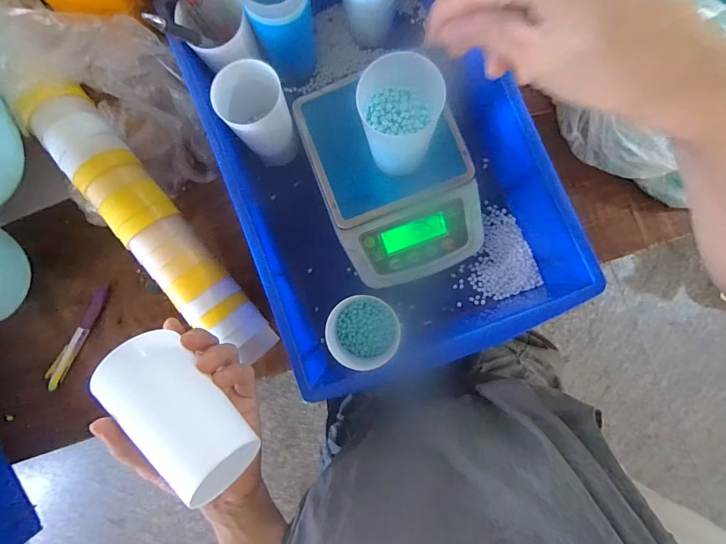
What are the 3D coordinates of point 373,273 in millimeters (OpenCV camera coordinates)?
(12, 1, 396)

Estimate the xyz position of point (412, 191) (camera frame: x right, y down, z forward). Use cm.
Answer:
(5.1, -8.3, 37.6)

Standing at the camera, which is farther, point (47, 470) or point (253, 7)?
point (47, 470)

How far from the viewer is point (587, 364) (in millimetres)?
1281

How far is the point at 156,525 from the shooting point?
1364mm

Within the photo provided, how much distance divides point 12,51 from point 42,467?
5.870ft

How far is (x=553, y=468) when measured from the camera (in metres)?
0.208

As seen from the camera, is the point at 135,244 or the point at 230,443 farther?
the point at 135,244

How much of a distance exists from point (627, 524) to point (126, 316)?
498 millimetres

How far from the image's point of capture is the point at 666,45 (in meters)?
0.157

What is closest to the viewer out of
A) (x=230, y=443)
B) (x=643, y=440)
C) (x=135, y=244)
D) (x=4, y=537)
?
(x=230, y=443)

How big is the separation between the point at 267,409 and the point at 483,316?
1173 mm

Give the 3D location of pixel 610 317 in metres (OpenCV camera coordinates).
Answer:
(0.840, 0.153, 1.268)

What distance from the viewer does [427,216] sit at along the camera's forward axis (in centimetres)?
38.2

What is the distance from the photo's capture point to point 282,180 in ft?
1.401

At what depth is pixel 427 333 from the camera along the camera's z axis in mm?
408

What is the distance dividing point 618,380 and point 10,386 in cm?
156.1

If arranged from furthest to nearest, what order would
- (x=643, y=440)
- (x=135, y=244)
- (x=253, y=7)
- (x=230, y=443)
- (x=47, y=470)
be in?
1. (x=47, y=470)
2. (x=643, y=440)
3. (x=135, y=244)
4. (x=253, y=7)
5. (x=230, y=443)

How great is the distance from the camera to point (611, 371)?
4.172 ft

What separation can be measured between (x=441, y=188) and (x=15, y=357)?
1.819 ft

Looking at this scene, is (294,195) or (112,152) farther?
(294,195)

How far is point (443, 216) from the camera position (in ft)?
1.253

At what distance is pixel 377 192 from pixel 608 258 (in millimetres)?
277
